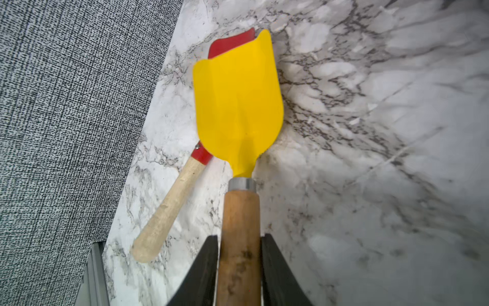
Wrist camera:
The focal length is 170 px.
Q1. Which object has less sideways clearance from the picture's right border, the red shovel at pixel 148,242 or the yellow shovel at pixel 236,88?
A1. The yellow shovel.

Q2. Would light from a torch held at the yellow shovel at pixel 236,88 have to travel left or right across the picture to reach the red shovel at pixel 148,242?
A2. Left.

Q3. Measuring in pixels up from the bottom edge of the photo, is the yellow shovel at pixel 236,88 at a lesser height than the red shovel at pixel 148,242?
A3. No.

